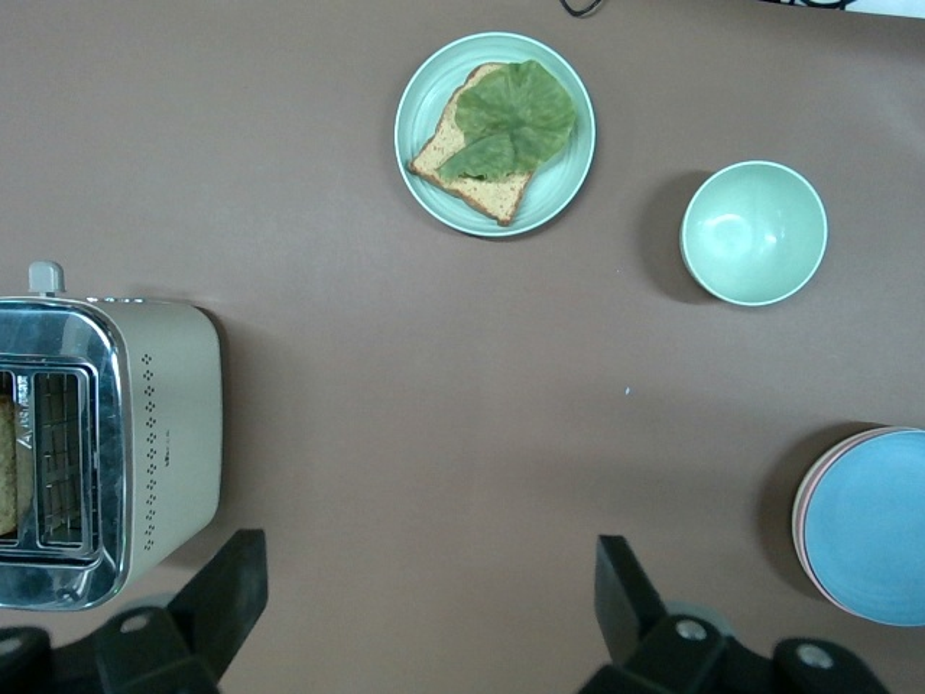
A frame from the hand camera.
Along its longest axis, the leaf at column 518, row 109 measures 145 mm.
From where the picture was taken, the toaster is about 432 mm away.
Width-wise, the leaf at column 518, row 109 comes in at 100 mm.
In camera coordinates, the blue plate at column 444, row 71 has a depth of 559 mm.
